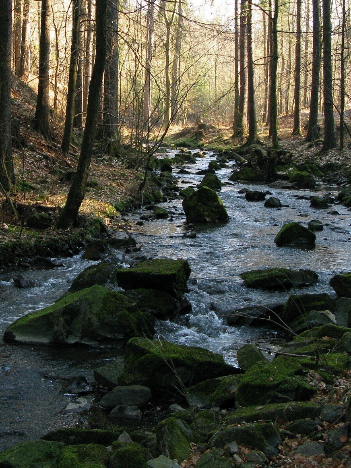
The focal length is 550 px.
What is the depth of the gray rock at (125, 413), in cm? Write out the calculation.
Endpoints: (109, 413), (141, 416)
Real span ≈ 31.8 cm
Span in the image = √((141 − 109)² + (416 − 413)²) = 32 px
Distance from the camera = focal length × real span / span in the image = 550 × 31.8 / 32 = 546.6 cm
